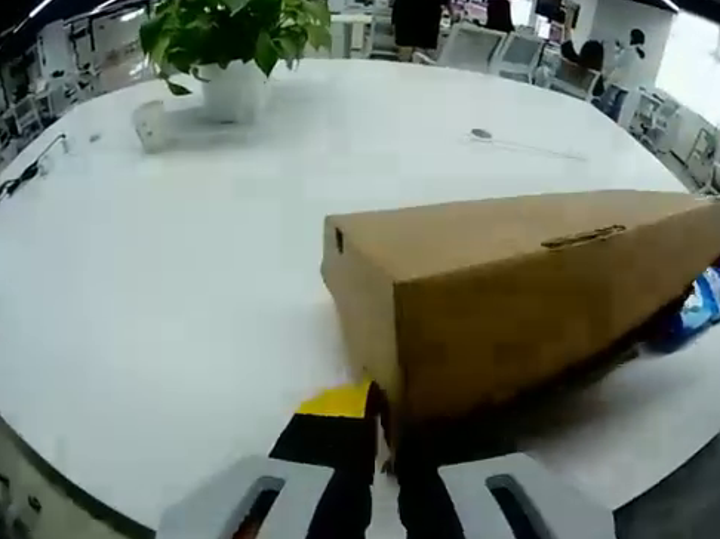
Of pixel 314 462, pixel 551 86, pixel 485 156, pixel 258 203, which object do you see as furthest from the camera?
pixel 551 86

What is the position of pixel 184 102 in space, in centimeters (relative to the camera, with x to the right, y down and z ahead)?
(-46.8, -41.5, 63.4)

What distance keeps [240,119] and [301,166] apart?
230 mm

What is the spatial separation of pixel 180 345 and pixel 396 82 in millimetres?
776

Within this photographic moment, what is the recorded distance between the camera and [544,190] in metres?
0.40

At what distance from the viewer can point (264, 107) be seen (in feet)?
1.79

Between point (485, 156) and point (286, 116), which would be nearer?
point (485, 156)

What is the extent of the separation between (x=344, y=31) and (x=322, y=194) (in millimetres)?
2994

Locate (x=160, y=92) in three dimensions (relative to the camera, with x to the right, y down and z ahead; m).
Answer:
(-0.666, -0.548, 0.742)

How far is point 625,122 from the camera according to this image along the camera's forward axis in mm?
2484

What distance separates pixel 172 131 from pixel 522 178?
0.66 m

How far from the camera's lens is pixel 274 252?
0.31 m

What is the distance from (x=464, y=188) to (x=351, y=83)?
49.5cm

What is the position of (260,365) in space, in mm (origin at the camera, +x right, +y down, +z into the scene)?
(-79, 75, 230)

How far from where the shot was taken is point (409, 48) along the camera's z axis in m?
2.19

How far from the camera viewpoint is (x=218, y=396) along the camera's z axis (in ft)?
0.69

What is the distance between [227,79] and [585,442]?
684mm

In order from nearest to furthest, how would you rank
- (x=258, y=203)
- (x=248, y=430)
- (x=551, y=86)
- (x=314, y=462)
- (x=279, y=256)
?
(x=314, y=462)
(x=248, y=430)
(x=279, y=256)
(x=258, y=203)
(x=551, y=86)

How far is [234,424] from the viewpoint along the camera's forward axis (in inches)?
7.77

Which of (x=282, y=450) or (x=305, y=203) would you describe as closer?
(x=282, y=450)

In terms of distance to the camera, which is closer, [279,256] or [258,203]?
[279,256]

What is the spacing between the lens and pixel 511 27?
184.3cm

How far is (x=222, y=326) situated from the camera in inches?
9.82
